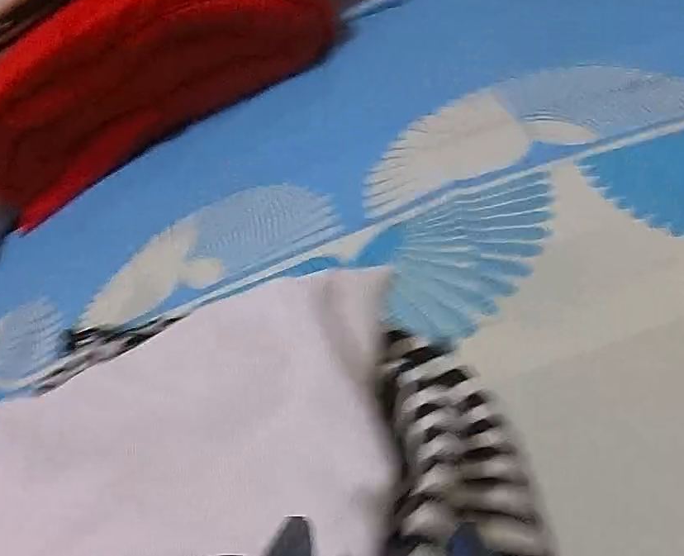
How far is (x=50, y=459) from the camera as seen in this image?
26.5 cm

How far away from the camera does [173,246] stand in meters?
0.58

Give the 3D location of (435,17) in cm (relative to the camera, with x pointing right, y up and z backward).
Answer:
(11.7, 35.1, -76.9)

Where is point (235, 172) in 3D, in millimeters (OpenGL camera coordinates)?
(-113, 114, -646)

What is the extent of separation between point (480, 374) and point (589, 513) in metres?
0.10

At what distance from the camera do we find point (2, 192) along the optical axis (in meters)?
0.88

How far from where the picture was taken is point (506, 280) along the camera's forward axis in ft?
1.11

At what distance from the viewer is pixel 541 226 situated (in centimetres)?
36.1

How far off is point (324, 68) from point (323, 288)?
1.914 feet

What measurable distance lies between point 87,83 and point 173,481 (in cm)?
71.7

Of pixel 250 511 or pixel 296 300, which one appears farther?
pixel 296 300

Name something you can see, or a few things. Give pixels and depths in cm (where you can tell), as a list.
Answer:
- garment (190, 439): 24.2 cm
- red knit (148, 57): 77.5 cm
- striped sleeve (453, 445)

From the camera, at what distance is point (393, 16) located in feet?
2.80

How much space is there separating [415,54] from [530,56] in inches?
6.48

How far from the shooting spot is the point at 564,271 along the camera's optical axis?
323mm

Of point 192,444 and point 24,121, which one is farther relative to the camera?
point 24,121

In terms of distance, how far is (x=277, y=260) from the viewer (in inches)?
18.39

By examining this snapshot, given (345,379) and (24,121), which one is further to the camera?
(24,121)
